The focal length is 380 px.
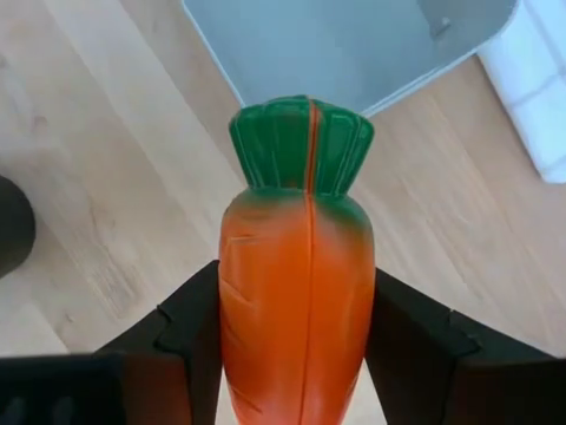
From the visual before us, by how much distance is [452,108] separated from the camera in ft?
0.86

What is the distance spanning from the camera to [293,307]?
0.08m

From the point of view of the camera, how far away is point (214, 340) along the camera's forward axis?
75 millimetres

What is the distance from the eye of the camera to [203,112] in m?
0.27

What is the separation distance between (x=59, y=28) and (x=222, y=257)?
0.892 ft

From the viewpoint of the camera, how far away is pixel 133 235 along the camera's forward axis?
0.28 meters

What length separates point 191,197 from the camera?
273 millimetres

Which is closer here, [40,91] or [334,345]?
[334,345]

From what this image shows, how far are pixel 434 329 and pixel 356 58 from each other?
0.748 feet

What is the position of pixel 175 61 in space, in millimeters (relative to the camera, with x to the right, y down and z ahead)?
(-76, -106, 265)

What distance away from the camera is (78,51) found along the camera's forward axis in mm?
266

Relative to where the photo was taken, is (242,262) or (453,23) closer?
(242,262)

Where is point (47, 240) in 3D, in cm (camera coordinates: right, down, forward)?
(-17.9, 2.1, 27.9)

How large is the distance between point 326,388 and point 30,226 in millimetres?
276

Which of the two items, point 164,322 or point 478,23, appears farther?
point 478,23

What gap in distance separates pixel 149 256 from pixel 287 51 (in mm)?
176

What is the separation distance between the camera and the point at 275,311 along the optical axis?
0.08 metres

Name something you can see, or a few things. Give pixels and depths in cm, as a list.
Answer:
- carrot (297, 283): 7.8 cm
